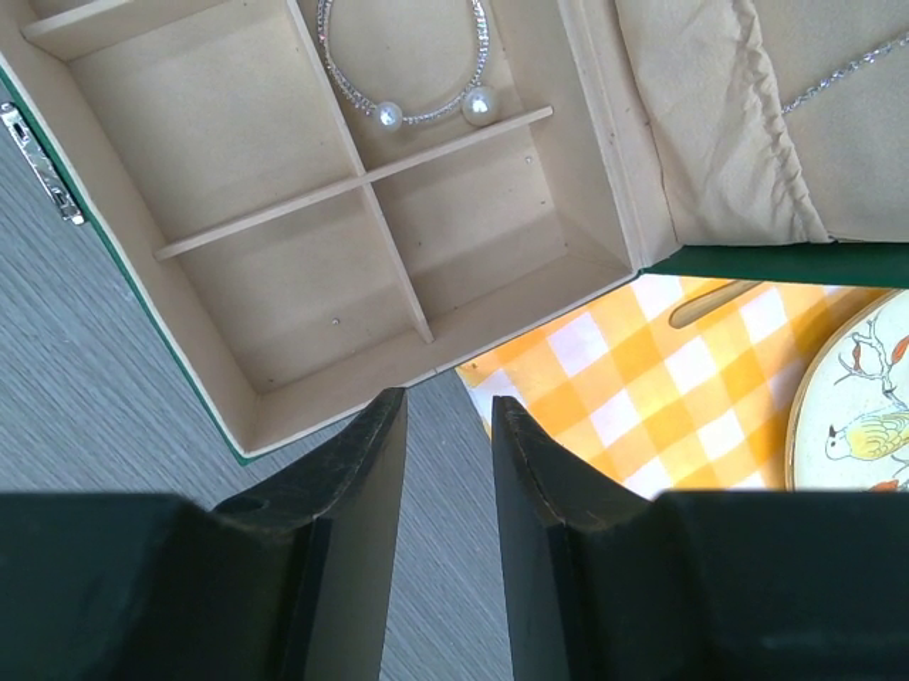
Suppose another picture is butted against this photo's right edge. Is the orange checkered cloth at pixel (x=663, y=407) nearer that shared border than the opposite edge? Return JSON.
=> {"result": "yes"}
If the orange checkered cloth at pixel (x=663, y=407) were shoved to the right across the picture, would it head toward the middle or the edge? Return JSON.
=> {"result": "the edge"}
